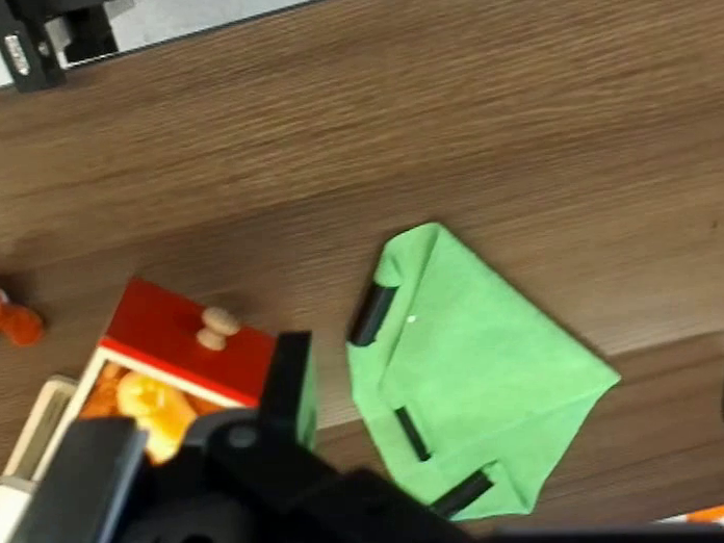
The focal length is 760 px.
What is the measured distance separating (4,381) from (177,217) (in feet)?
0.558

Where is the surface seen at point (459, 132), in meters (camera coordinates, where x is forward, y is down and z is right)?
(0.448, -0.082, 0.057)

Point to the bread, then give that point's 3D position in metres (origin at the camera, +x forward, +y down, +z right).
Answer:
[153, 406], at (0.421, 0.073, -0.113)

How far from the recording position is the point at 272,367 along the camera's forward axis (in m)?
0.139

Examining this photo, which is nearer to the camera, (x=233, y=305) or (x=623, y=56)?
(x=623, y=56)

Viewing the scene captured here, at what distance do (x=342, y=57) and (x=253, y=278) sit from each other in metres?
0.149

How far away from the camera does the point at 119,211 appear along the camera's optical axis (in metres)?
0.465

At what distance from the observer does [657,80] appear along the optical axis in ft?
1.431

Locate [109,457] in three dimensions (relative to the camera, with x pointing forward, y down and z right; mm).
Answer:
(107, 26, -35)

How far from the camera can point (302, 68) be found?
1.412 ft

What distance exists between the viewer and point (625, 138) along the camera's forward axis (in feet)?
1.480

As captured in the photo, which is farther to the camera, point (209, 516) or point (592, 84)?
point (592, 84)

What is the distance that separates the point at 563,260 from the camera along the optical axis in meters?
0.486

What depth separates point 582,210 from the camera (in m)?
0.471

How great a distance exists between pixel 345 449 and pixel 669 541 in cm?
46.5

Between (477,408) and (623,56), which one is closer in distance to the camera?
(623,56)

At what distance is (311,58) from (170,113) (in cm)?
8.7

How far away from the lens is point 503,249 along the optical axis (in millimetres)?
481
